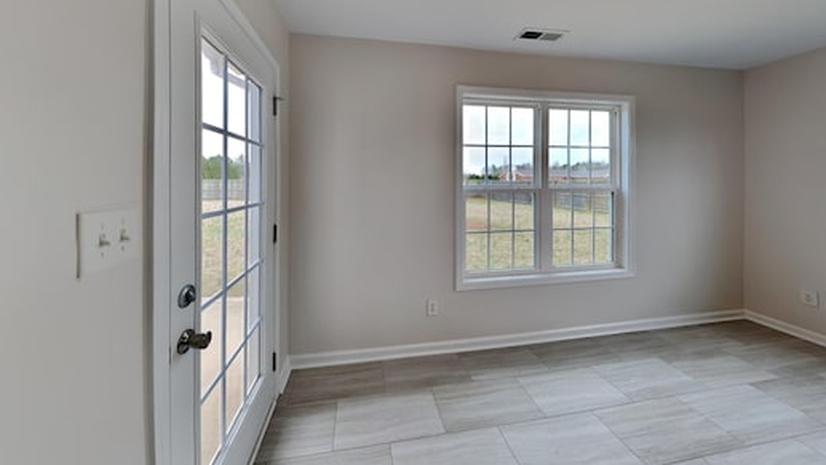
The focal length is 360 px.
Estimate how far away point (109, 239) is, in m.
0.75
